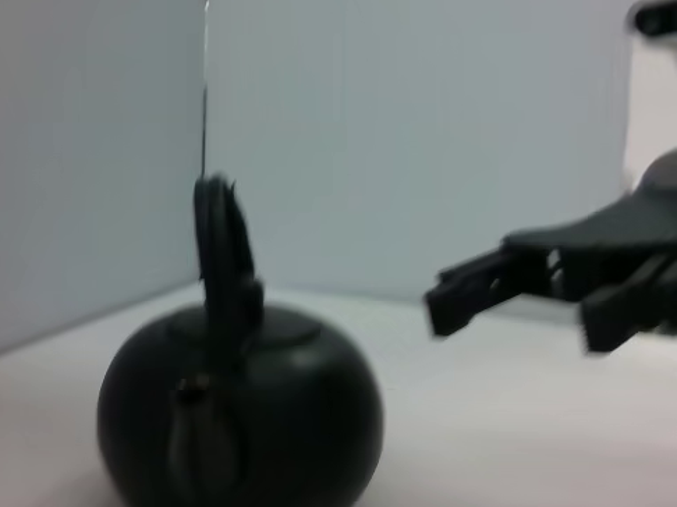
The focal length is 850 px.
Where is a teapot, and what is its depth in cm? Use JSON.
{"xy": [238, 419], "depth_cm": 34.5}
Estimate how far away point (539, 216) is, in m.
0.762
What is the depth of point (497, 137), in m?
0.769
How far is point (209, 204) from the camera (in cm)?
38.0
